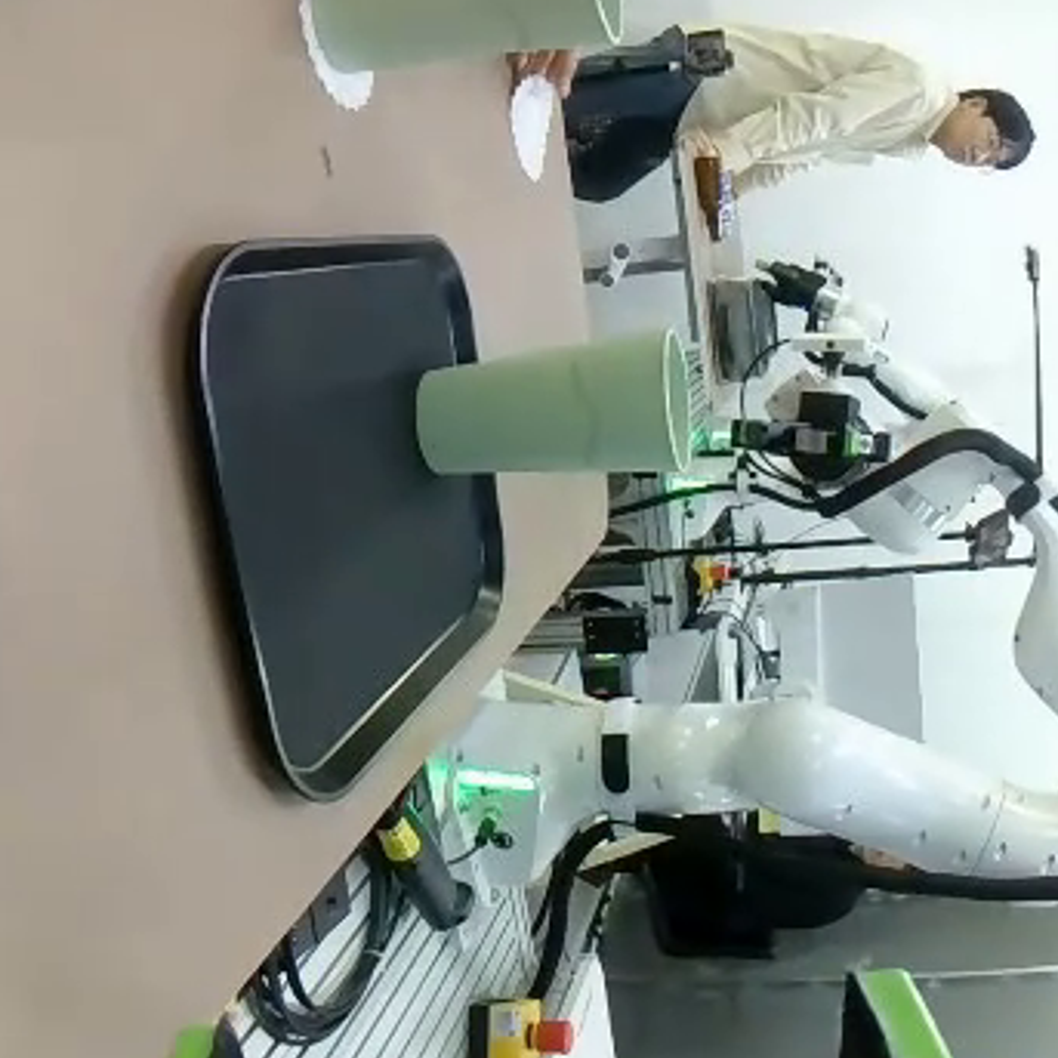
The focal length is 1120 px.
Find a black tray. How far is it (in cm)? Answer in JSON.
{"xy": [362, 559], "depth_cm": 59.5}
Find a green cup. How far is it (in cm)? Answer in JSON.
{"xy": [609, 405], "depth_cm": 62.6}
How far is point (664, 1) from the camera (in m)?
3.144
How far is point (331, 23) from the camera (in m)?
0.543
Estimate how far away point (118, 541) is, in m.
0.390
